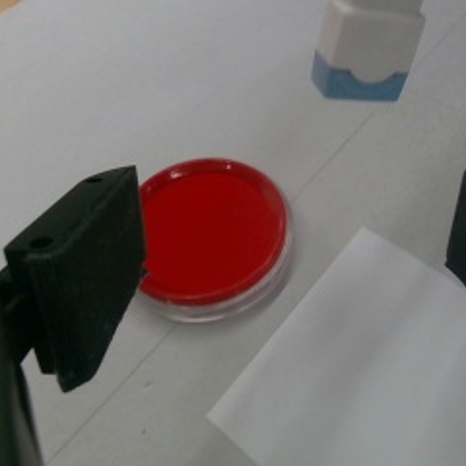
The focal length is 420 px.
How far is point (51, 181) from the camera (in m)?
0.225
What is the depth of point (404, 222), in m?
0.196
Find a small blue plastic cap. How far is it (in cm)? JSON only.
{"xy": [336, 82], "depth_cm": 11.4}
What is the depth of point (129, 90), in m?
0.264
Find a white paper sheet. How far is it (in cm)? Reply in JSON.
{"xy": [385, 383], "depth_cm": 15.7}
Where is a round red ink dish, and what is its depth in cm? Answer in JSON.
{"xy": [214, 206], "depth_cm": 19.2}
